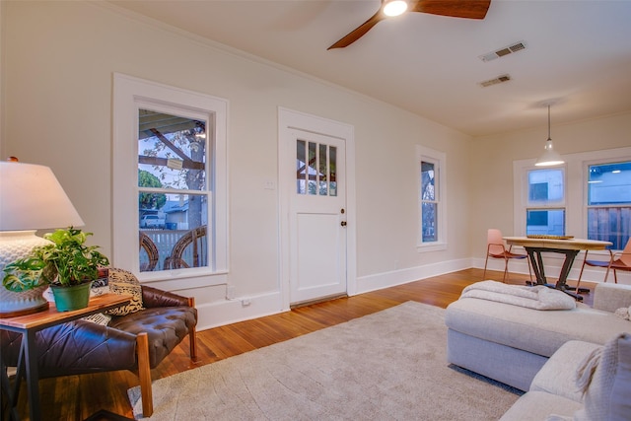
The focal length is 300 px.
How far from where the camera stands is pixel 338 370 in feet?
6.54

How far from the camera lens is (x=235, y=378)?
75.0 inches

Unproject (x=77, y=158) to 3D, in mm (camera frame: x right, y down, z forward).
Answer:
(-1767, -388, 2234)

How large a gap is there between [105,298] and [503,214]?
21.1ft

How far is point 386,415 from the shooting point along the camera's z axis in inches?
60.7

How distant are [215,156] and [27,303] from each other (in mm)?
1841

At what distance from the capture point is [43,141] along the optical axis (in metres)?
2.12

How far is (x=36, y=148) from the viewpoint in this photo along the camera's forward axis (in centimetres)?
210

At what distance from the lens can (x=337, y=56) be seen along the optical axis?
3156mm

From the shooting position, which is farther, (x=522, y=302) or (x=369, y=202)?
(x=369, y=202)

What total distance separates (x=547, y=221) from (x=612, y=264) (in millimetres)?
1684

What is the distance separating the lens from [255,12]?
2.46 metres

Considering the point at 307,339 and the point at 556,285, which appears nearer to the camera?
the point at 307,339

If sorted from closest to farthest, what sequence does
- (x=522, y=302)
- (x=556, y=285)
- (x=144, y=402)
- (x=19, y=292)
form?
(x=19, y=292)
(x=144, y=402)
(x=522, y=302)
(x=556, y=285)

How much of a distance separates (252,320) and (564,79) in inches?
178

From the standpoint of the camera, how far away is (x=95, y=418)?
4.90ft

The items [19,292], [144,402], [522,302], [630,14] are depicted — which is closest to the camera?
[19,292]

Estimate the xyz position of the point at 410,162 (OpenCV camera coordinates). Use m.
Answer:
(1.55, -0.79, 4.91)

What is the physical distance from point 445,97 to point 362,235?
227 centimetres

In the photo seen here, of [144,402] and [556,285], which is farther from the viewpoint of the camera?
[556,285]

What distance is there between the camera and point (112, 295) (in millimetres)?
1674

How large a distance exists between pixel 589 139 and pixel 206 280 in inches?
246

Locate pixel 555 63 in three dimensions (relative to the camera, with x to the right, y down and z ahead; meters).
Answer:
(2.58, -1.58, 3.24)
